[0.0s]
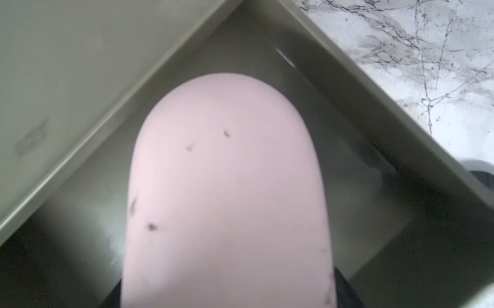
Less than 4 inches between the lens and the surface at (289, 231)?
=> Yes.
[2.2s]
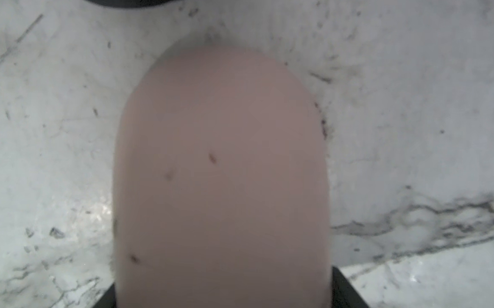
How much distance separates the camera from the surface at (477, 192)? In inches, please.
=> Close to 3.9 inches.
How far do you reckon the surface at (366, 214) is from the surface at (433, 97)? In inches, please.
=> Somewhere around 1.5 inches.
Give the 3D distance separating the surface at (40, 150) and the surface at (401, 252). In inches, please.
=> ~4.8 inches
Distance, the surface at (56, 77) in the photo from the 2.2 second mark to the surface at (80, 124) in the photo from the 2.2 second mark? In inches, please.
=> Roughly 0.5 inches.
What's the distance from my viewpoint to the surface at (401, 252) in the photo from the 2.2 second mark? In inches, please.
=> Estimated at 4.2 inches.
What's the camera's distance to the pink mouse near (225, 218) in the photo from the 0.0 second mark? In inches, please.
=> The pink mouse near (225, 218) in the photo from the 0.0 second mark sits about 3.0 inches away.
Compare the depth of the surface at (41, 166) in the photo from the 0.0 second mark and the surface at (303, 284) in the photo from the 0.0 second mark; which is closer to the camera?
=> The nearer one is the surface at (303, 284) in the photo from the 0.0 second mark.
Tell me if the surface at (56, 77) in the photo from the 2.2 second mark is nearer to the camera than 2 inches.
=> No.
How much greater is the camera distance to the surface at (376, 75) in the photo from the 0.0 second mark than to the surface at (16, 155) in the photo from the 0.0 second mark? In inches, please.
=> Close to 7.6 inches.
